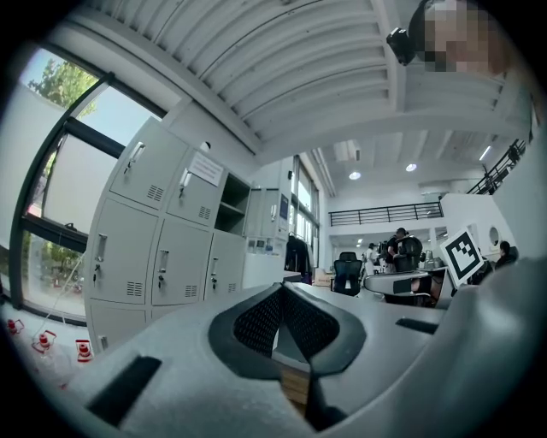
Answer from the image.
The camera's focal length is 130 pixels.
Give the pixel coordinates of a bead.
not in view

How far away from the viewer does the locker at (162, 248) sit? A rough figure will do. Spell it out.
forty-nine centimetres

